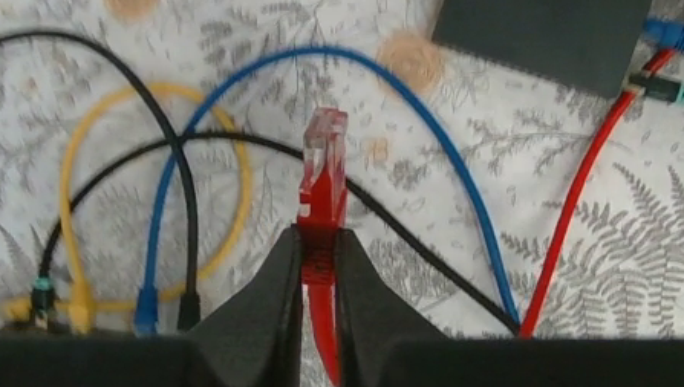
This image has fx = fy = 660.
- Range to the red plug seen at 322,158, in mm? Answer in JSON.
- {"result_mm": 137}
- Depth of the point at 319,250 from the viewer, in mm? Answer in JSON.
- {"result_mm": 136}
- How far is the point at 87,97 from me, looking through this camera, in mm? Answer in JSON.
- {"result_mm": 417}
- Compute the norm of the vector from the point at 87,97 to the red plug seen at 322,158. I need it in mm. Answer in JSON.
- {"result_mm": 327}
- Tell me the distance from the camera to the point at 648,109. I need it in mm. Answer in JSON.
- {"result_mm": 354}
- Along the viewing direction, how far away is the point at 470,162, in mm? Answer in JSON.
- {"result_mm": 375}
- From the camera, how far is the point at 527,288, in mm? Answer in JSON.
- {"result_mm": 375}
